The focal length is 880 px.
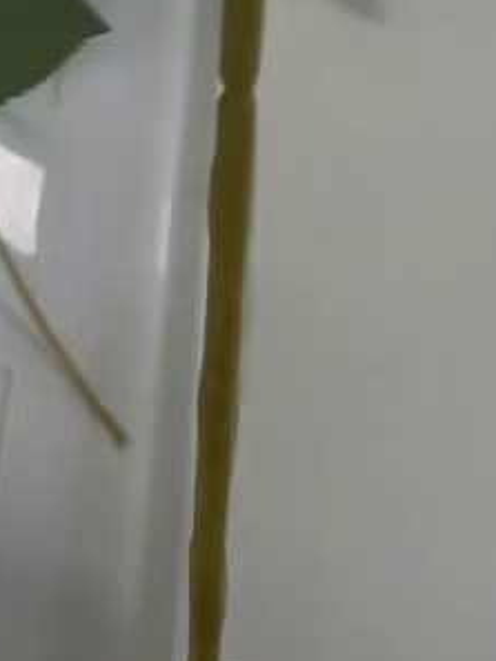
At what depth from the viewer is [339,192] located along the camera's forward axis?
37.7 cm

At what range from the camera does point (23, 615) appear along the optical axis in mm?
271

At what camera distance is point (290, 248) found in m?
0.359

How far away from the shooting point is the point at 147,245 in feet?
1.052

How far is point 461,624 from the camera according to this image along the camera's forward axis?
1.123ft

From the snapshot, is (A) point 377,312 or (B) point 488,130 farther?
(B) point 488,130

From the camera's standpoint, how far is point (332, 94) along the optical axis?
391 millimetres

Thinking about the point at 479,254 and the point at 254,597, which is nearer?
the point at 254,597

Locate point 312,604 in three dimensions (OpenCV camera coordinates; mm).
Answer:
(23, 97, 321)

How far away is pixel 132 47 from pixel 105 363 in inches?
5.21

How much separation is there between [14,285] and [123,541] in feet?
0.308

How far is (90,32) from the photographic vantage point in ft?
0.923

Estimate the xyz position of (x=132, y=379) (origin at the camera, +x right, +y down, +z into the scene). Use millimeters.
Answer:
(-40, 17, 304)

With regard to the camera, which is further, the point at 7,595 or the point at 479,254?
the point at 479,254

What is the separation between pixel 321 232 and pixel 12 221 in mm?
130

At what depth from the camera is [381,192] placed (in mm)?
386

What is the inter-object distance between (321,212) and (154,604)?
0.564 feet

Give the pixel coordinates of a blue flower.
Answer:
[232, 221]
